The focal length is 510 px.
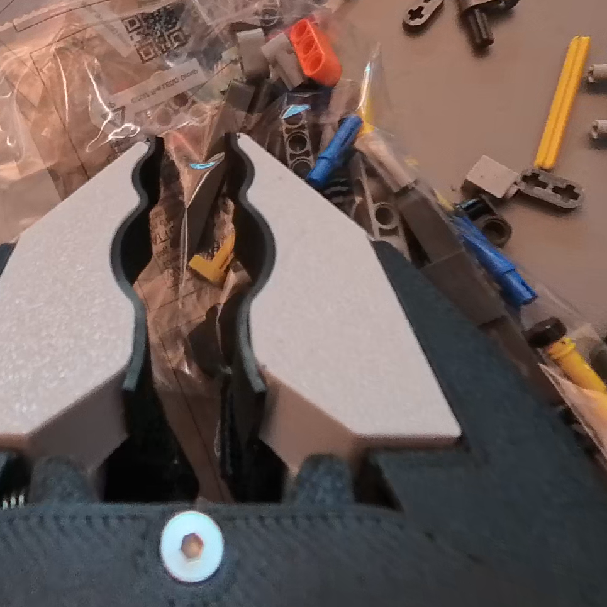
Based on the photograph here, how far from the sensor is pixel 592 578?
0.212ft

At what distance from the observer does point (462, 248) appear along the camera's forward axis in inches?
4.97

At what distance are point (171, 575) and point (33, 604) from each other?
0.01 metres

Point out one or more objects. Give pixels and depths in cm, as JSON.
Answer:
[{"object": "yellow axle", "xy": [563, 100], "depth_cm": 14.2}, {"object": "blue pin", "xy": [334, 156], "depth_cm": 13.2}]

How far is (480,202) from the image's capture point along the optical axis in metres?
0.14

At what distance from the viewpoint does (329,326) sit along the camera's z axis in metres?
0.08

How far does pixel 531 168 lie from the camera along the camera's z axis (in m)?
0.15

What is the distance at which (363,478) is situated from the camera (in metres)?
0.07

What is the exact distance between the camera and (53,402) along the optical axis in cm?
6.5

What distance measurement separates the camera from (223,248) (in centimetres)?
14.1

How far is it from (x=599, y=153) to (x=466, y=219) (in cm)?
4.1

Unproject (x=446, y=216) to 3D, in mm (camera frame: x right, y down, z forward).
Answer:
(33, -22, 129)

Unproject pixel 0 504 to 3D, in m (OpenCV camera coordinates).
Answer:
(-0.035, 0.023, 0.059)
